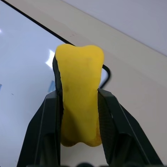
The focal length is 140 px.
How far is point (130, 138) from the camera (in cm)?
6.2
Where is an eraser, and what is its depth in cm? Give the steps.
Position in the image: (80, 92)
Endpoints: (78, 142), (79, 46)
Span in the image = sqrt((79 - 78)^2 + (142 - 46)^2) = 96 px
True span: about 6.6 cm
Distance = focal length * true span / span in the image = 140 * 6.6 / 96 = 9.6 cm
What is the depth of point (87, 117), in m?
0.088
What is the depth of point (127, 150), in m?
0.064
